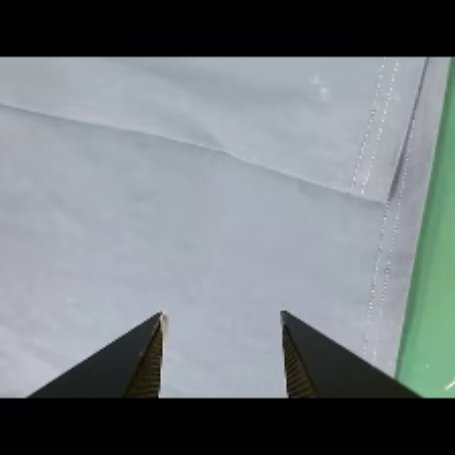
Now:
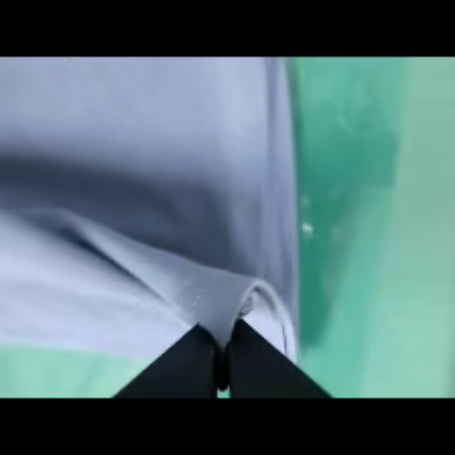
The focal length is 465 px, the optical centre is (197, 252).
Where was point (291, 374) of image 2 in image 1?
on the gripper
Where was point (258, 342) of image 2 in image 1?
on the gripper
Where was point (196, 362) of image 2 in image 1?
on the gripper
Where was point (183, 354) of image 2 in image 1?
on the gripper
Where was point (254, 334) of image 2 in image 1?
on the gripper
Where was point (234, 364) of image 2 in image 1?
on the gripper
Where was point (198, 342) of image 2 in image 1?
on the gripper
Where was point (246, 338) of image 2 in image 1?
on the gripper
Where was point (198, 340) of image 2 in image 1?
on the gripper
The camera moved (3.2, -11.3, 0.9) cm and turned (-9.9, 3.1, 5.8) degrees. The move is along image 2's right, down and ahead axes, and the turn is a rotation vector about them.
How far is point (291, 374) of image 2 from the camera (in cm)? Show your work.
Same point in image 1: it moves with the camera, so can't triangulate
Estimated depth ≈ 11.6 cm
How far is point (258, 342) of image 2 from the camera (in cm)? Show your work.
Same point in image 1: it moves with the camera, so can't triangulate
Estimated depth ≈ 13.8 cm
